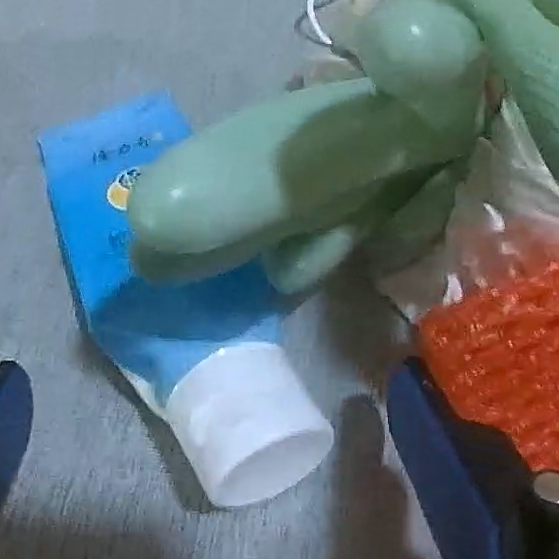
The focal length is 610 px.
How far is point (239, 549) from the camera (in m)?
0.111
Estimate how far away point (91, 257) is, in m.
0.149
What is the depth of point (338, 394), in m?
0.135
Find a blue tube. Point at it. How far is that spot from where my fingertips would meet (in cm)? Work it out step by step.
Where the fingertips would meet: pixel (208, 363), depth ≈ 13.1 cm
Blue tube: pixel (200, 356), depth ≈ 12.1 cm
Forward = object depth − fingertip depth = 12.1 − 13.1 = -1.0 cm
Right of the fingertips ≈ -0.2 cm
Down from the fingertips ≈ -0.4 cm
Straight-line distance = √(forward² + right² + down²) = √((-1.0)² + (-0.2)² + (-0.4)²) = 1.1 cm
